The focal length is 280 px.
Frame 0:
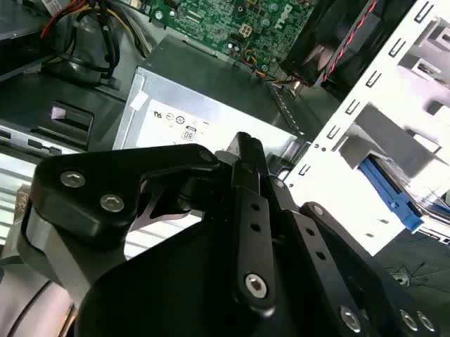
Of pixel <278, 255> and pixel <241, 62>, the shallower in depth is pixel <278, 255>.
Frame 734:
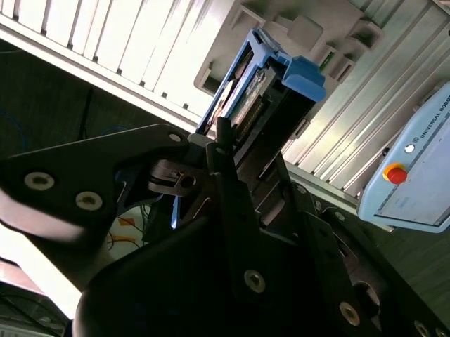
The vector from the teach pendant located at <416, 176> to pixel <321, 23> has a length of 330 mm.
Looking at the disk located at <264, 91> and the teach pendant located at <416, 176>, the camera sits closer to the disk.
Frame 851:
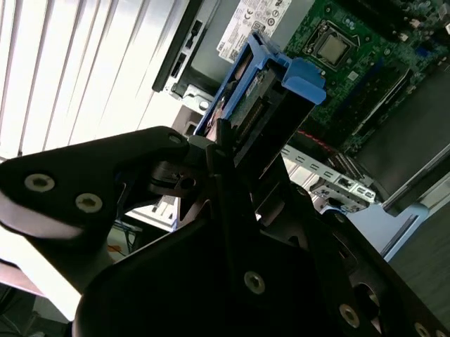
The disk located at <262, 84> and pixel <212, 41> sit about 167 mm from each other.
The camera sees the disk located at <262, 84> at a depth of 136 mm.
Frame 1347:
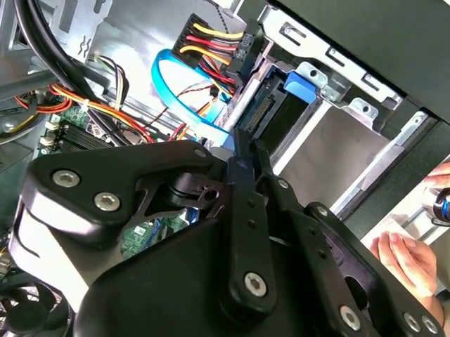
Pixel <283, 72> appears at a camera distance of 149 mm.
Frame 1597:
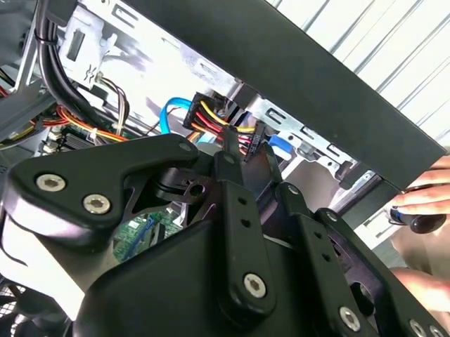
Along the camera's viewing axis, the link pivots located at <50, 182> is 69 mm out.
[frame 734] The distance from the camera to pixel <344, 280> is 81 mm.
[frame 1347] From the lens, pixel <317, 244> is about 87 mm away.
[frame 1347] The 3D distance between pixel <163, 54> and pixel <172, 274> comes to 137 mm.
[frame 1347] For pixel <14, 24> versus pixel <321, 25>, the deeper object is pixel <14, 24>.
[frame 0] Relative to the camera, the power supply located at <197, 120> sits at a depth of 212 mm.
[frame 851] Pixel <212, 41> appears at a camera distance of 276 mm.
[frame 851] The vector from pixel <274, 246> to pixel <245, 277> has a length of 21 mm.
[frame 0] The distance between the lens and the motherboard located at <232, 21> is 299 mm.
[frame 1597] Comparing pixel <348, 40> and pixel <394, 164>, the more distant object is pixel <348, 40>.
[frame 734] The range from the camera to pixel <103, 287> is 57 mm.
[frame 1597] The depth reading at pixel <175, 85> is 315 mm.
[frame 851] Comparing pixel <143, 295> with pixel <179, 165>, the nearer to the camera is pixel <143, 295>.
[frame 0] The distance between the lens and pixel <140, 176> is 89 mm.
